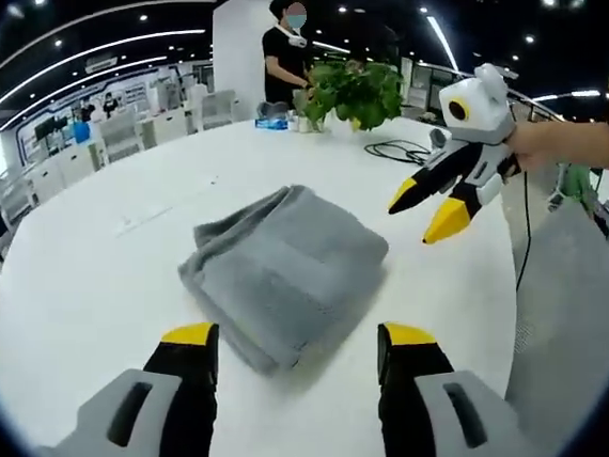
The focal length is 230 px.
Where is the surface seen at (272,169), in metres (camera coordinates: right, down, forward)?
(-0.075, -0.139, 0.517)

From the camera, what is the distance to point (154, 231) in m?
0.317

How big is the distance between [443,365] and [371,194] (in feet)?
1.286

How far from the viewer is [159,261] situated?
0.265 metres

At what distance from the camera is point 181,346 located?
2.87 inches

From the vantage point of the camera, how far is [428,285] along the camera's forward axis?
24.6 cm

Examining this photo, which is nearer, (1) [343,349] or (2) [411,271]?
(1) [343,349]

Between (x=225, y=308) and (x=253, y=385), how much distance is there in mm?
75

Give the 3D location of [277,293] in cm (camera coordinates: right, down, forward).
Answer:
(-2.4, 5.6, 19.0)

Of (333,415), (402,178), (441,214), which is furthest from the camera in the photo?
(402,178)

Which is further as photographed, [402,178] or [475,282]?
[402,178]

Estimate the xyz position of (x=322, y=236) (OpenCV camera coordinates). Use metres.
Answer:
(0.019, 0.009, 0.240)

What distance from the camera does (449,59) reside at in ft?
11.706

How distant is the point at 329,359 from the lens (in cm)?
17.9

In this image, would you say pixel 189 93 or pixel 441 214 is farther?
pixel 189 93

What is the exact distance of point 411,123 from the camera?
135.6 cm

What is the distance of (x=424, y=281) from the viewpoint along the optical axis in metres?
0.252

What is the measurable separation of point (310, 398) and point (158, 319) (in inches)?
6.88

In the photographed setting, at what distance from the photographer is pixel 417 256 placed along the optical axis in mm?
288

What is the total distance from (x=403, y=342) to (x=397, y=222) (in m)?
0.297

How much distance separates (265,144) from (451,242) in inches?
23.86

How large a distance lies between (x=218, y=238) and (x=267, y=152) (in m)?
0.444

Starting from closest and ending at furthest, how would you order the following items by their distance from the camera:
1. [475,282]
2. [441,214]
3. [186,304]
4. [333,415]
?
[333,415]
[441,214]
[186,304]
[475,282]
